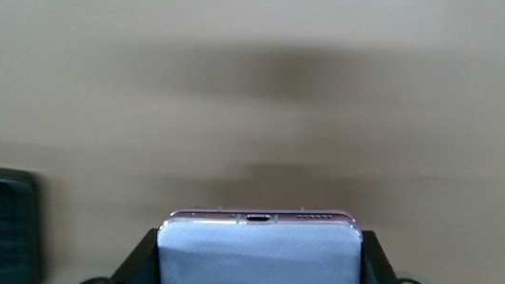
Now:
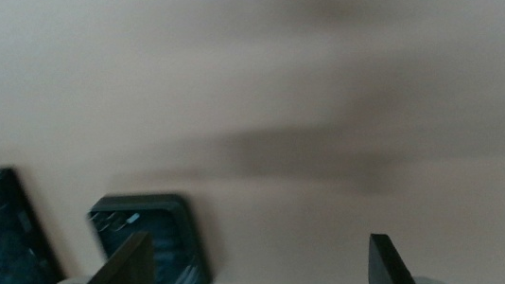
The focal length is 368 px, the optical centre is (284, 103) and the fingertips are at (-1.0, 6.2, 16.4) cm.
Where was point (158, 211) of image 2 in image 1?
out of view
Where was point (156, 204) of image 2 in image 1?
[1, 180]
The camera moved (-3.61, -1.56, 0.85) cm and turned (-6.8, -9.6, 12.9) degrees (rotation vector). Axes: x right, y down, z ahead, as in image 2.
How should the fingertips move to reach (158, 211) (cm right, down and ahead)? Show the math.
Same point in image 1: out of view, so can't triangulate
Estimated depth: about 25.1 cm
Right of the camera: about -8.7 cm
Down from the camera: about 7.5 cm
From the fingertips = (right, down, depth) - fingertips = (-8.7, 7.5, 25.1) - (-1.0, 6.2, 16.4) = (-7.7, 1.3, 8.7) cm
Between the fingers? no
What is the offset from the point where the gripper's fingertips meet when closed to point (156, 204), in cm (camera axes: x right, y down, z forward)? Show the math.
Same point in image 1: (1, 180)
Lens distortion: small
With the camera's turn undone = (1, 180) rotated by (6.8, 9.6, -12.9) degrees = (110, 177)
Parallax in x = 110 - 156 = -46 px
Pixels from centre = 110 - 284 = -174 px
Depth = (focal length * move right - pixels from centre * move ahead) / parallax = (368 * (-3.61) - (-174) * 0.85) / (-46) = (-1328.48 - (-147.9)) / (-46) = -1180.58 / (-46) = 25.7 cm
Right of the camera = (x - centre x) * depth / focal length = (156 - 284) * 25.7 / 368 = -8.9 cm
Down from the camera = (y - centre y) * depth / focal length = (204 - 103) * 25.7 / 368 = 7.1 cm
From the fingertips = (right, down, depth) - fingertips = (-8.9, 7.1, 25.7) - (-1.0, 6.2, 16.4) = (-7.9, 0.9, 9.3) cm
Between the fingers? no
